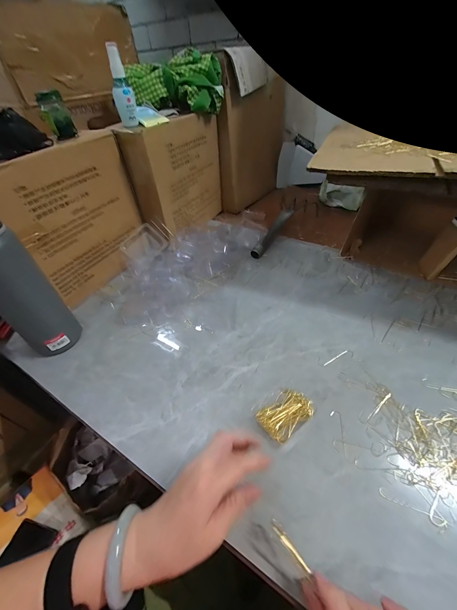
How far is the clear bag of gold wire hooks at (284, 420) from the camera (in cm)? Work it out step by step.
Opposite edges: (267, 435), (306, 396)
Physical size ≈ 7.4 cm
Size in the image = √((306 − 267)² + (435 − 396)²) = 55 px
Focal length ≈ 250 px
Distance = focal length × physical size / size in the image = 250 × 7.4 / 55 = 33.6 cm
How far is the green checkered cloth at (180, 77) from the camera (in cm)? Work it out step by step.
Opposite edges: (125, 76), (222, 79)
Physical size ≈ 22.5 cm
Size in the image = √((222 − 125)² + (79 − 76)²) = 97 px
Distance = focal length × physical size / size in the image = 250 × 22.5 / 97 = 58.0 cm
